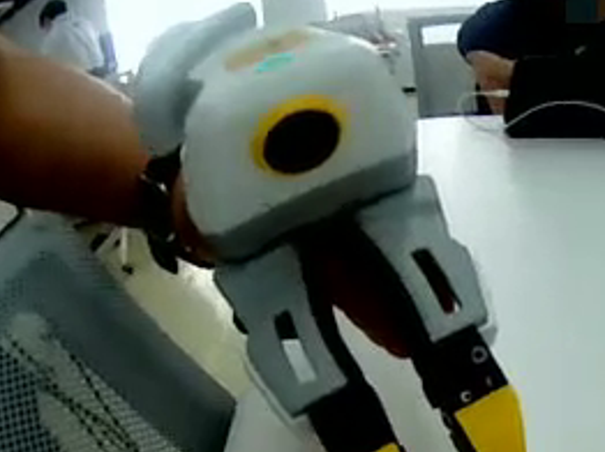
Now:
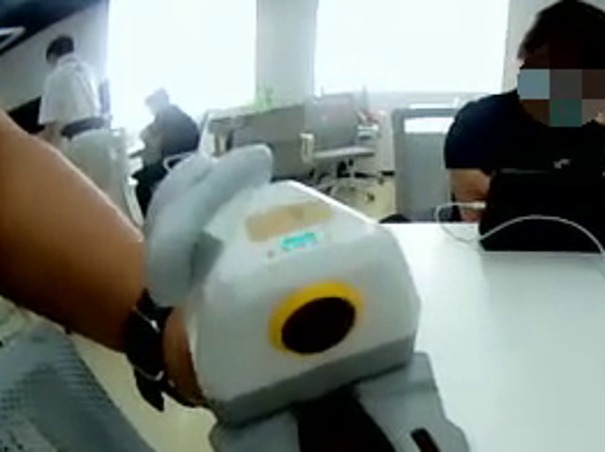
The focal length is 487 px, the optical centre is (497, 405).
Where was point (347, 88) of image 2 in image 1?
[359, 9]
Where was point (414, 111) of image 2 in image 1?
[431, 19]
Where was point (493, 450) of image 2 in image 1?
[524, 316]
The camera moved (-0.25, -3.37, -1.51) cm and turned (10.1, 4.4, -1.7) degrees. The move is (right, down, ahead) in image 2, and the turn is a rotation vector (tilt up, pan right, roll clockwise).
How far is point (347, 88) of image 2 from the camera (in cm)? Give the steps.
Match in image 1: (359, 9)
Lens distortion: too large to triangulate
Estimated depth: about 355.9 cm
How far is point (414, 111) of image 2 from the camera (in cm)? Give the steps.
Match in image 1: (431, 19)
Lens distortion: too large to triangulate
Estimated depth: about 125.6 cm
